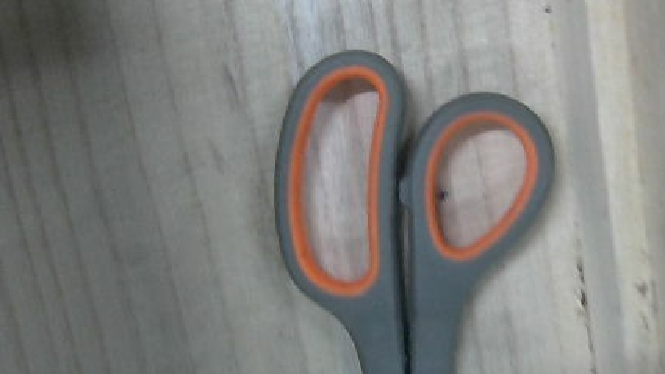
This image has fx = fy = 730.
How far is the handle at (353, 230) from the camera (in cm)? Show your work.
Actual span ≈ 3.4 cm
Endpoints: (277, 230), (396, 230)
Apparent span = 396 - 277 = 119 px
Depth = focal length * actual span / apparent span = 730 * 3.4 / 119 = 20.9 cm
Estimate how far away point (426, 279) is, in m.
0.208
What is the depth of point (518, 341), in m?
0.220
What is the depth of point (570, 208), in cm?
21.4
